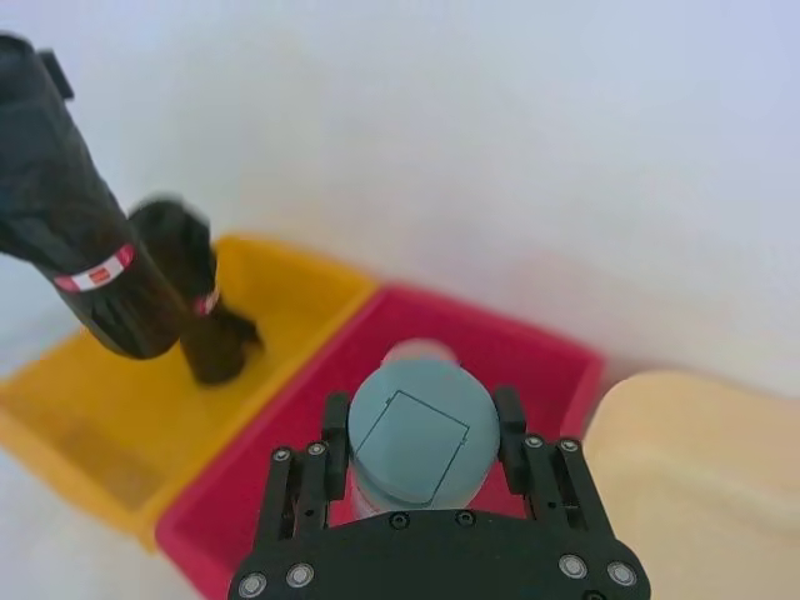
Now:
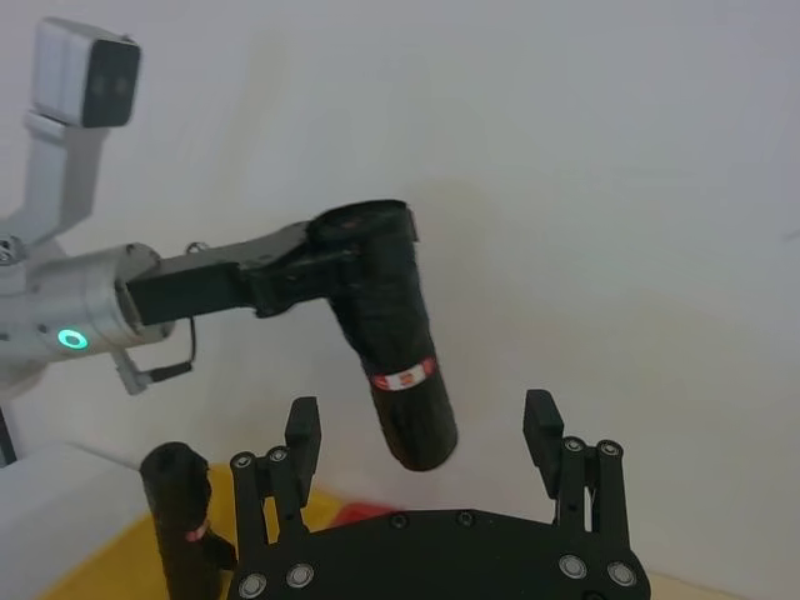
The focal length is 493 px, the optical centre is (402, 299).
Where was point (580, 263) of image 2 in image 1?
out of view
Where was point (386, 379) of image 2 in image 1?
moved
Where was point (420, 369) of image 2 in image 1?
moved
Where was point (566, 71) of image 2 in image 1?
out of view
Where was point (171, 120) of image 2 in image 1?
out of view
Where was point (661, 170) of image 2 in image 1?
out of view
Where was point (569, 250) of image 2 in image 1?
out of view
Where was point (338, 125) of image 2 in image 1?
out of view
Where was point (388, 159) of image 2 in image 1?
out of view
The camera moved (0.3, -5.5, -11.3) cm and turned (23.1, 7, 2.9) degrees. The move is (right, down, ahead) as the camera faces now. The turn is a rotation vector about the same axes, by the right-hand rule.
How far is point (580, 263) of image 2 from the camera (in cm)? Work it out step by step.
In image 1: out of view, so can't triangulate
Depth by eye ≈ 34.7 cm
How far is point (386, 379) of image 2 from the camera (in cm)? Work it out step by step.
In image 1: it moved, so can't triangulate
Depth by eye ≈ 26.3 cm
